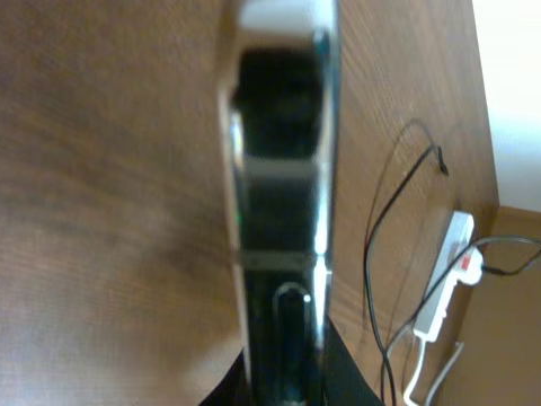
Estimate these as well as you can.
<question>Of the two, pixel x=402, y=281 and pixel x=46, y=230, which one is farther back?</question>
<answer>Pixel x=402, y=281.</answer>
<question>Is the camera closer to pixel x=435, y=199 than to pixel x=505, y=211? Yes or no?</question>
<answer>Yes.</answer>
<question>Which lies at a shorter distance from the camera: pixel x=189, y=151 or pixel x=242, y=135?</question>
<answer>Pixel x=242, y=135.</answer>
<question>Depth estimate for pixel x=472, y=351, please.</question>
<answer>Around 31.2 inches.</answer>
